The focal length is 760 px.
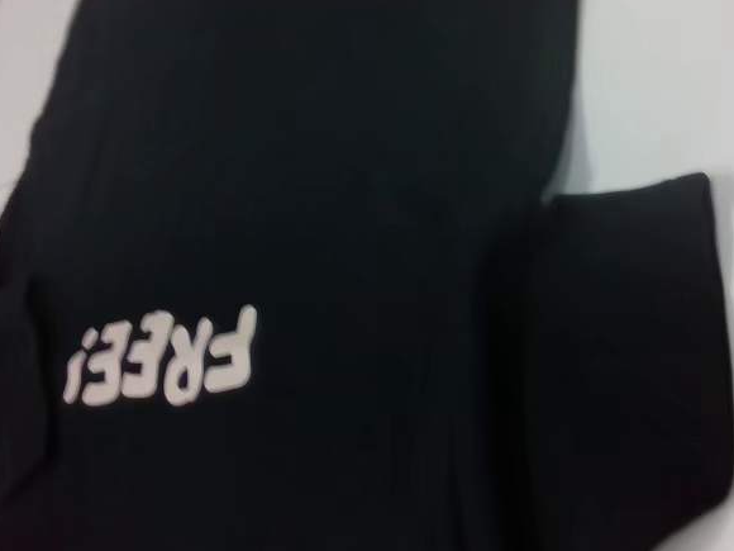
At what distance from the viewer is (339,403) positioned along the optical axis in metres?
0.36

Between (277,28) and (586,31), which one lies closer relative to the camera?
(586,31)

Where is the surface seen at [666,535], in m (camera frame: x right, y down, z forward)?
(0.098, 0.085, 0.250)

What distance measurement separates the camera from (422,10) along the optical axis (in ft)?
1.41

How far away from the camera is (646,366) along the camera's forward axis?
27.5 cm

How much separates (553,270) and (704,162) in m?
0.07

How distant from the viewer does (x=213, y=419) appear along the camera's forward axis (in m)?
0.41

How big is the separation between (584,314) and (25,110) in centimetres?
64.5

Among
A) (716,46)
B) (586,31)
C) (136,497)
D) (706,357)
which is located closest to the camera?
(706,357)

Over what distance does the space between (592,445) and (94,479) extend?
307 mm

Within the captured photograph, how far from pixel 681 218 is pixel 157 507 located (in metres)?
0.30

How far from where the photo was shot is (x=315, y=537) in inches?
13.39

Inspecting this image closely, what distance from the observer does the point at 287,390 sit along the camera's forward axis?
38.5 centimetres

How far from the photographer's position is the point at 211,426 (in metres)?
0.41

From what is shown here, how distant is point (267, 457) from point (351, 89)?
0.21 m

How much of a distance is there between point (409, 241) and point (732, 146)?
14.6cm

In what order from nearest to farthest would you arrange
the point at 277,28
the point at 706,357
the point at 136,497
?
the point at 706,357 → the point at 136,497 → the point at 277,28

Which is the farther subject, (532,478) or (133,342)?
(133,342)

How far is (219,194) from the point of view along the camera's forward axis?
48.9cm

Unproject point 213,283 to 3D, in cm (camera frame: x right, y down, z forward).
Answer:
(-9.1, 0.5, 45.8)

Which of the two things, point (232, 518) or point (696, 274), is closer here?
point (696, 274)

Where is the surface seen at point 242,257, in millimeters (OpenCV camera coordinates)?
(-73, -10, 449)

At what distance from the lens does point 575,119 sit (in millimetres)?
341
